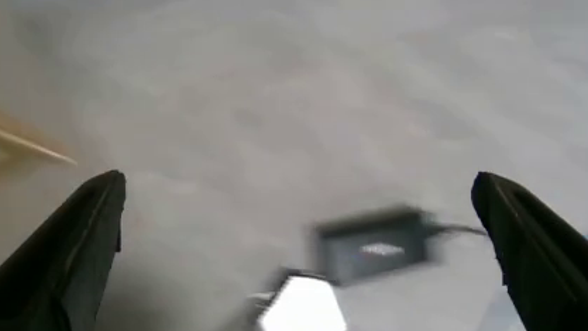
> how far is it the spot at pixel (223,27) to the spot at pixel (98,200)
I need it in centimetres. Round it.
Roughly 73 cm.
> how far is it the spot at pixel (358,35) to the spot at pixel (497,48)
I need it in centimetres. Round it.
Roughly 28 cm.
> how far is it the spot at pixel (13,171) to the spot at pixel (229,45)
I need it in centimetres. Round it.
Roughly 40 cm.
